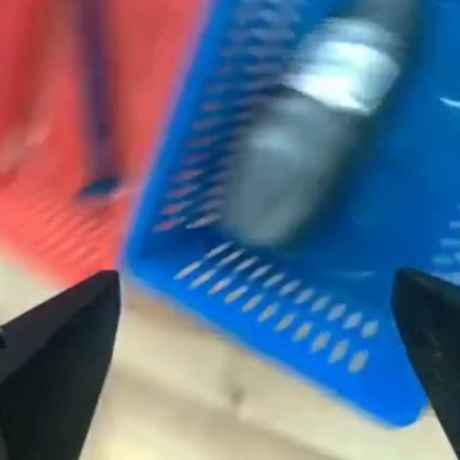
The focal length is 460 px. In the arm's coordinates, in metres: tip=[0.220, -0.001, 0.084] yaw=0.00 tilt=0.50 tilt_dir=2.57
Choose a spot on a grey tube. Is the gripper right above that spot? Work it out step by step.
Grey tube: at (325, 107)
Spot straight below the gripper: (344, 243)
Offset right in the picture ~ -0.002 m
Offset up in the picture ~ 0.053 m
Picture right, in the arm's axes = (cos(yaw), sin(yaw)) = (cos(0.00), sin(0.00)) = (1.000, 0.000)
Picture up, in the arm's axes = (-sin(yaw), cos(yaw)) = (0.000, 1.000)
Move = offset right * picture right + offset up * picture up = -0.002 * (1.000, 0.000) + 0.053 * (0.000, 1.000) = (-0.002, 0.053) m
Goal = tip + move = (0.220, -0.001) + (-0.002, 0.053) = (0.218, 0.052) m
Length of the move = sqrt((-0.002)**2 + 0.053**2) = 0.053 m
Lined up (within 0.02 m)? 0.053 >= 0.02, so no
